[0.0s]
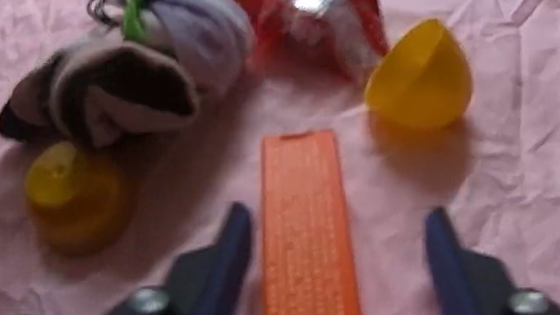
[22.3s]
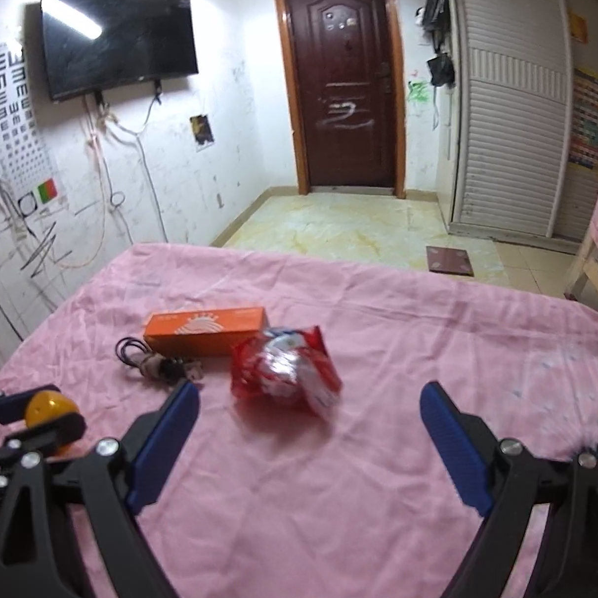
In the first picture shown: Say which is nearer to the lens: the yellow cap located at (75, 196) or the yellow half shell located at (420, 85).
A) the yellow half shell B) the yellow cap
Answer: B) the yellow cap
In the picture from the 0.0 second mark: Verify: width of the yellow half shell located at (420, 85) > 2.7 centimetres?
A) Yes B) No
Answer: A) Yes
